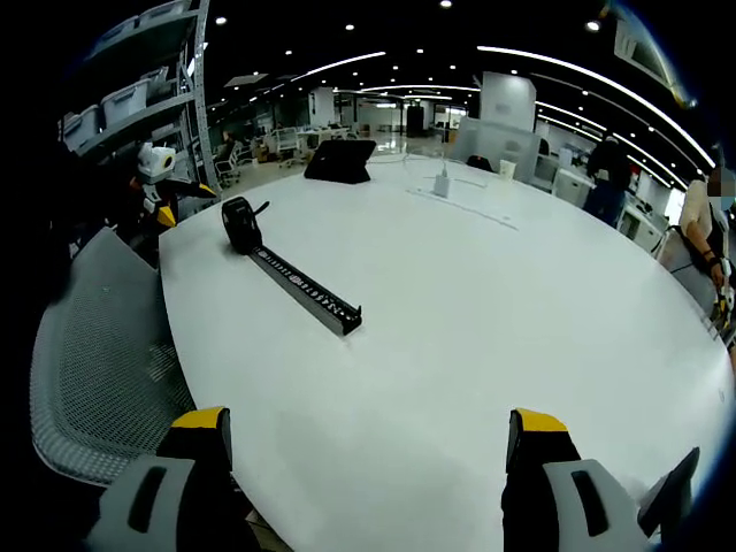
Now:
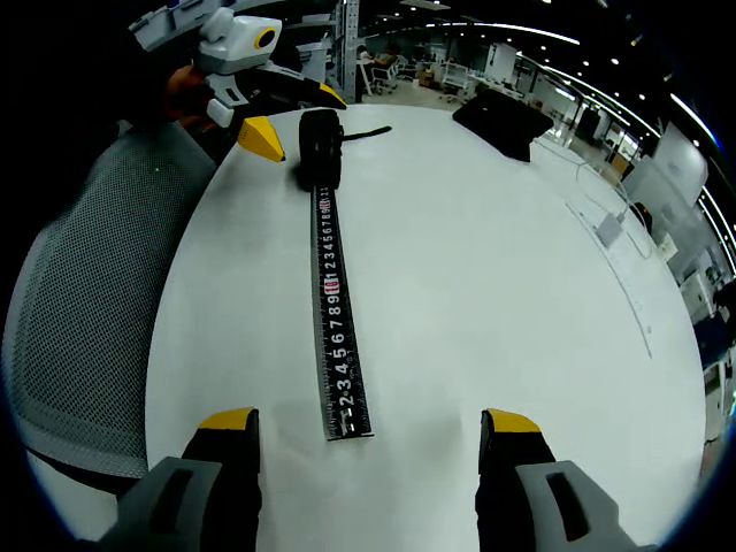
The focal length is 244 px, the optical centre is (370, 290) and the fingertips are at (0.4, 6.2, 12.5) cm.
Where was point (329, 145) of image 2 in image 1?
[250, 219]
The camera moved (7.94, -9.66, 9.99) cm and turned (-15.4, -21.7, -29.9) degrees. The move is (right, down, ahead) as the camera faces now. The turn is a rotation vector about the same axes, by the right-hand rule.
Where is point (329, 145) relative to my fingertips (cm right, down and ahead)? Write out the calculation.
Match in image 1: (250, 219)
Lens distortion: too large to triangulate
Depth by eye ≈ 22.7 cm
Right of the camera ≈ -4.4 cm
Down from the camera ≈ -15.7 cm
Offset = (right, down, depth) - fingertips = (-4.4, -15.7, 22.7) - (0.4, 6.2, 12.5) = (-4.8, -21.9, 10.2) cm
Between the fingers? no
